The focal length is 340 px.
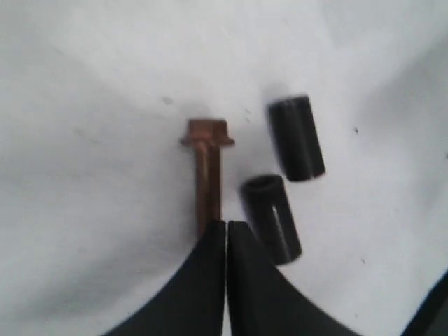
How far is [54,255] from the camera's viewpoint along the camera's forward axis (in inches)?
4.18

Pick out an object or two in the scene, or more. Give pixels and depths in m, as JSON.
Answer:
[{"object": "bolt", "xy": [207, 175], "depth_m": 0.126}, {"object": "slit sleeve", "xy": [270, 218], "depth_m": 0.135}, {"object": "plain sleeve", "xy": [296, 138], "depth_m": 0.143}]

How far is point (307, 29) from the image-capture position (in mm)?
154

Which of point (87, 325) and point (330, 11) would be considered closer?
point (87, 325)

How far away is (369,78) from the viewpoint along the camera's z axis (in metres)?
0.179

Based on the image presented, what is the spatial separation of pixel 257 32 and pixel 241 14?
0.010 metres

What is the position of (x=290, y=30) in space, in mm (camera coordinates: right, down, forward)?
(28, -52, 148)

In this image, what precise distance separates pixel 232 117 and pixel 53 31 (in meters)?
0.067

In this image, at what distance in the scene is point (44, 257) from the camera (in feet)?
0.344

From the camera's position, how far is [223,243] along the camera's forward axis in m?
0.098

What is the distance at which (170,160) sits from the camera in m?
0.124

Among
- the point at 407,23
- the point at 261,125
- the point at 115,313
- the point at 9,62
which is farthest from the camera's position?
the point at 407,23

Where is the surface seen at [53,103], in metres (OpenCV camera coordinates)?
(-0.050, -0.015, 0.103)

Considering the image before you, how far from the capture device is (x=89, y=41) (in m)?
0.107

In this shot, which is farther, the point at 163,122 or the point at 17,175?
the point at 163,122

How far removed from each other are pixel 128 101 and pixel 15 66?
32mm

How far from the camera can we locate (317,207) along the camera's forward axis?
0.166m

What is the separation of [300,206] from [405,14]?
0.404ft
